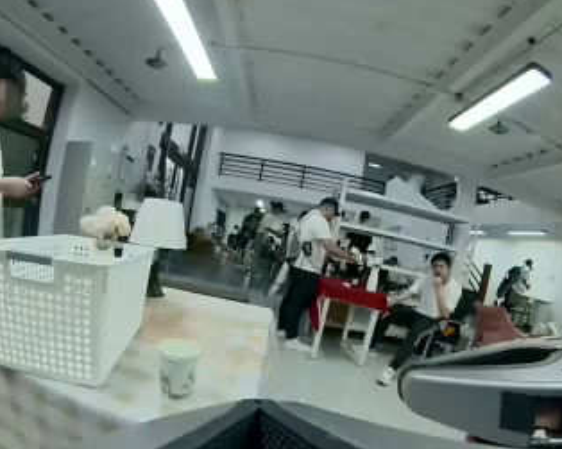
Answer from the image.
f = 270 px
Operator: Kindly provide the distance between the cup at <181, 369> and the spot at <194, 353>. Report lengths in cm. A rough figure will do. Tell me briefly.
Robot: Measured in 3D, the distance from the cup at <181, 369> to the spot at <194, 353> is 3 cm.
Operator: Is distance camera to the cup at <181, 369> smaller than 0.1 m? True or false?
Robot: False
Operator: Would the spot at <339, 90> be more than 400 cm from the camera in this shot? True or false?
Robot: False
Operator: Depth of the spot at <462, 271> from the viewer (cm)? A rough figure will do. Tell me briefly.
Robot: The z-distance from the camera to the spot at <462, 271> is 353 cm.
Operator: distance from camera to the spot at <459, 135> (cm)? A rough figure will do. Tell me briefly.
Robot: The estimated depth of the spot at <459, 135> from the camera is 322 cm.
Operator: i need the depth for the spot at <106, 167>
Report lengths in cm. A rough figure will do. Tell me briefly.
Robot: From the lens, the spot at <106, 167> is about 284 cm away.
